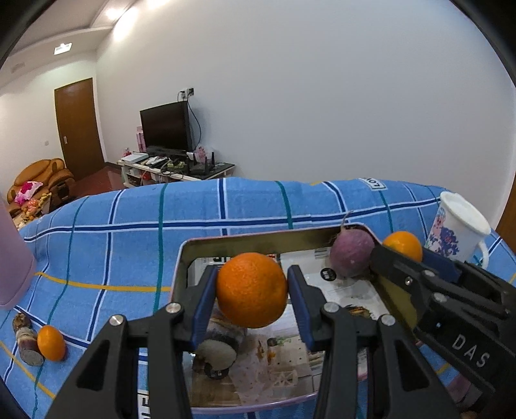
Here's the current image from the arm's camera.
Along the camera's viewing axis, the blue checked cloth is 20 cm out.
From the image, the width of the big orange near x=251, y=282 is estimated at 4 cm.
